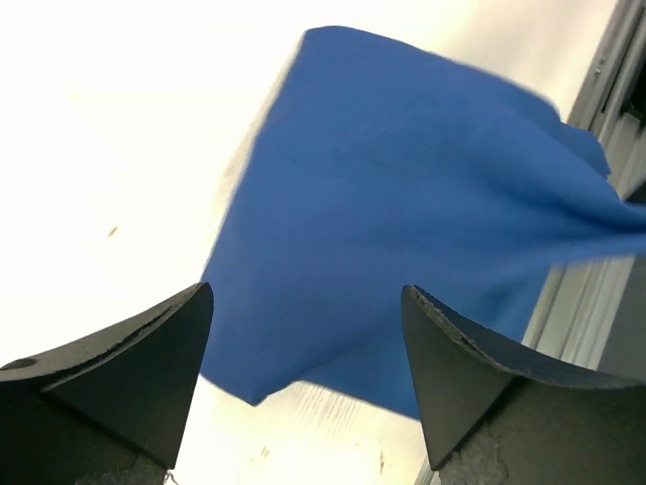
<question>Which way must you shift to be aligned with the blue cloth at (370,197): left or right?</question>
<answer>right</answer>
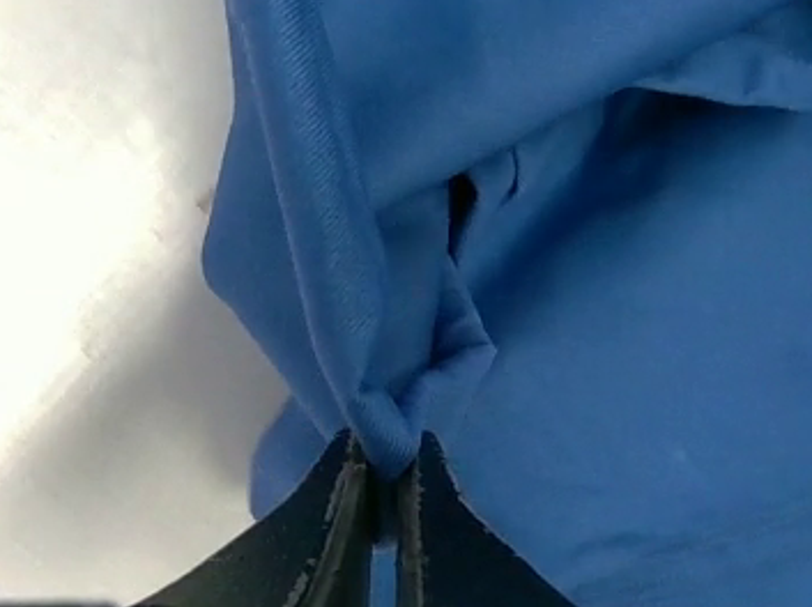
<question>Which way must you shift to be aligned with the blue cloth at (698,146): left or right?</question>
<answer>right</answer>
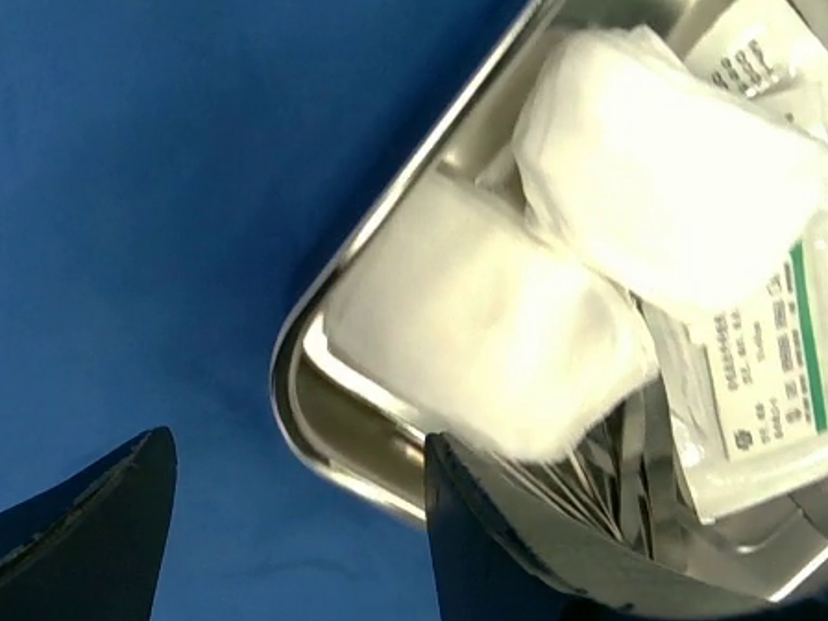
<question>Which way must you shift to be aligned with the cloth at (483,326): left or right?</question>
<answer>right</answer>
